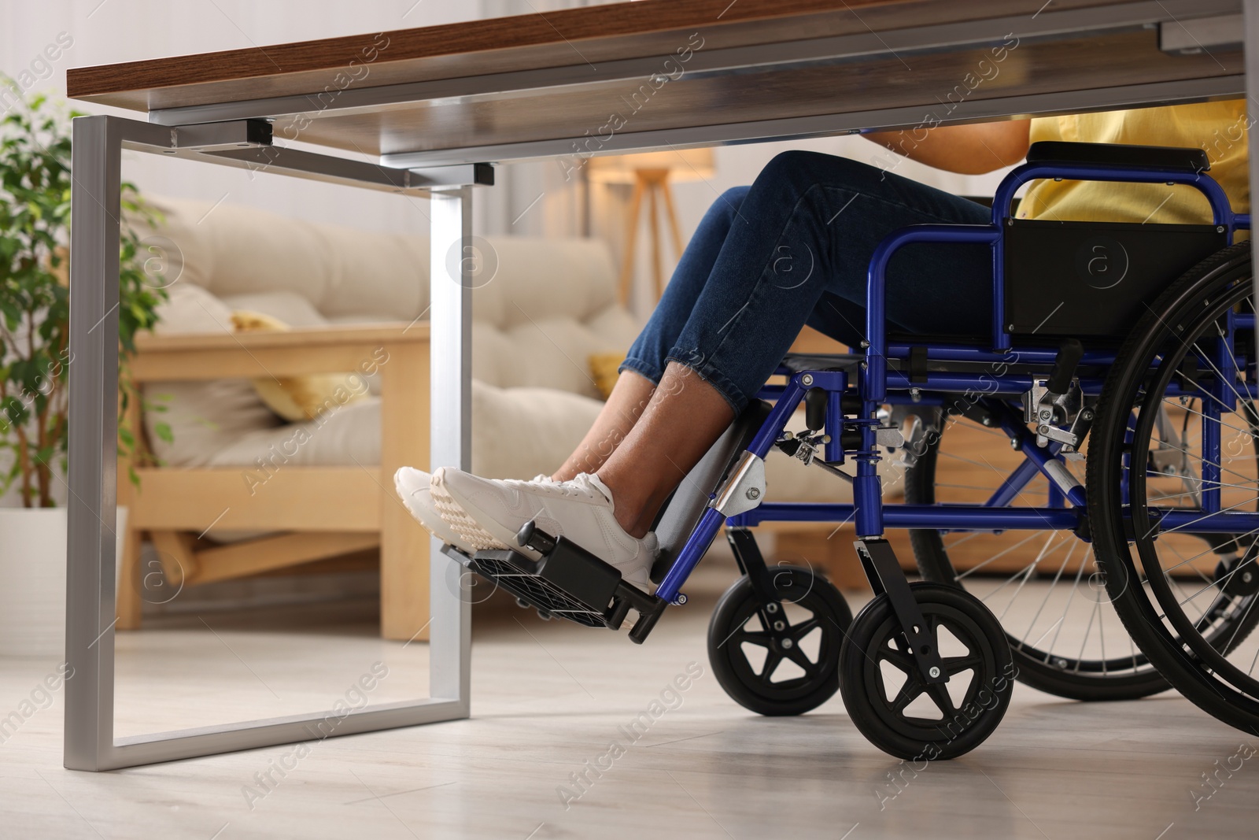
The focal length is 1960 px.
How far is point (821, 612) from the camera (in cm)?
297.1
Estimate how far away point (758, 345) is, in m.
2.576
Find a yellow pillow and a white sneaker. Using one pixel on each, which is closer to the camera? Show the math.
Yellow pillow: at (297, 388), depth ~ 417.0 cm
White sneaker: at (548, 510), depth ~ 252.4 cm
Depths: 252.4 < 417.0
Closer: white sneaker
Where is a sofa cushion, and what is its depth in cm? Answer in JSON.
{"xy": [356, 434], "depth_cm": 399.3}
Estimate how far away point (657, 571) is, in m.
2.616
